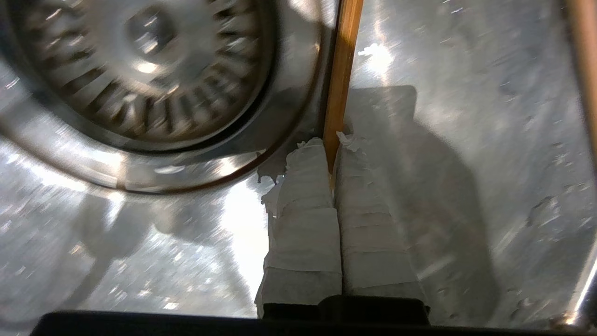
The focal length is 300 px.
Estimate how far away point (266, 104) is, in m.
0.125
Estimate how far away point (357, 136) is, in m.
0.139
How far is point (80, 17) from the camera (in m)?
0.102
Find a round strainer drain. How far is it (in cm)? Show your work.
Pixel: (154, 66)
Opposite edges: (41, 75), (267, 75)
Apparent size = 267 − 41 = 226 px
Actual size ≈ 8.2 cm
Distance = focal length × actual size / apparent size = 300 × 8.2 / 226 = 10.9 cm
